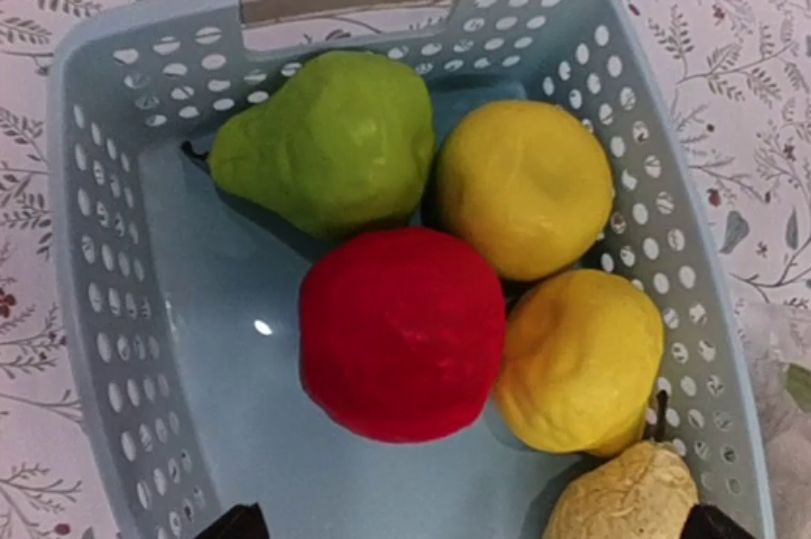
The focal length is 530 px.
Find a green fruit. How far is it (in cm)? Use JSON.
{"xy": [337, 151], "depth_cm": 16.6}
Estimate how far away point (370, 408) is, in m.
0.154
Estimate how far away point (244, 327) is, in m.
0.206
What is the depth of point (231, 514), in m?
0.085
